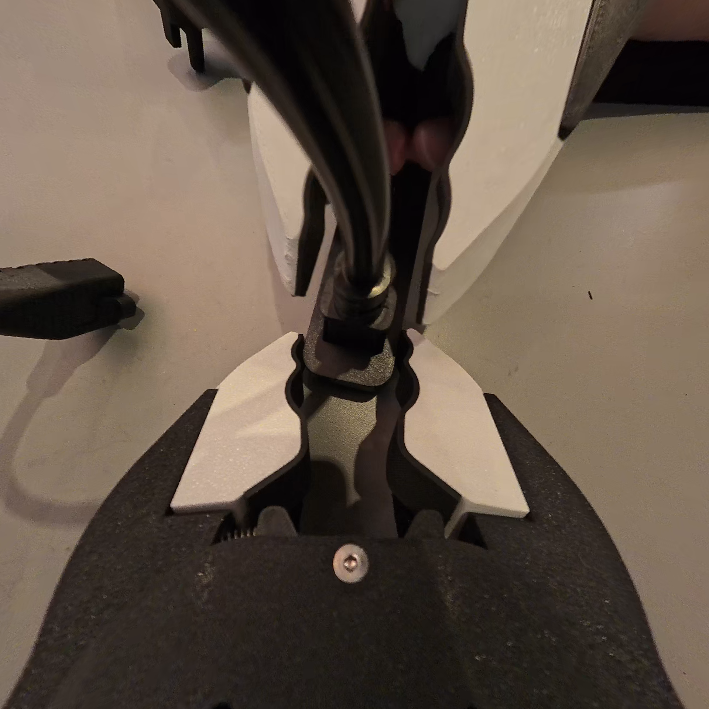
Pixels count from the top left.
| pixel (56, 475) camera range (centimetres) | 13.2 |
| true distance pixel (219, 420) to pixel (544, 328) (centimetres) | 15.3 |
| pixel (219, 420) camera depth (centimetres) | 8.1 |
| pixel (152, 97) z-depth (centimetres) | 18.0 |
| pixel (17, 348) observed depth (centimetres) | 14.5 |
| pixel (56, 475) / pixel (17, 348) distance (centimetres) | 6.7 |
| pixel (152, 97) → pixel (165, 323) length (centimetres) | 14.6 |
